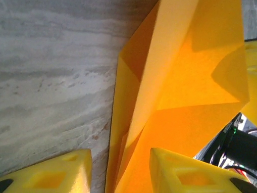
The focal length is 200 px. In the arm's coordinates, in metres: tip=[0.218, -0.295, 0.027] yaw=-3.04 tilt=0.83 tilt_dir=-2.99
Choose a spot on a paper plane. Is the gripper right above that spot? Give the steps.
Paper plane: pixel (185, 89)
Spot straight below the gripper: (96, 143)
Error right in the image ≈ 0.053 m
Error up in the image ≈ 0.019 m
Image right, in the arm's axes = (cos(yaw), sin(yaw)) = (cos(-3.04), sin(-3.04)) = (-0.995, -0.101)
Image up, in the arm's axes = (-sin(yaw), cos(yaw)) = (0.101, -0.995)
Move = error right * image right + error up * image up = 0.053 * (-0.995, -0.101) + 0.019 * (0.101, -0.995) = (-0.051, -0.024) m
Target = tip + move = (0.218, -0.295) + (-0.051, -0.024) = (0.167, -0.319) m
Distance to move = sqrt((-0.051)^2 + (-0.024)^2) = 0.056 m
Lined up (within 0.02 m)? 0.056 >= 0.02, so no
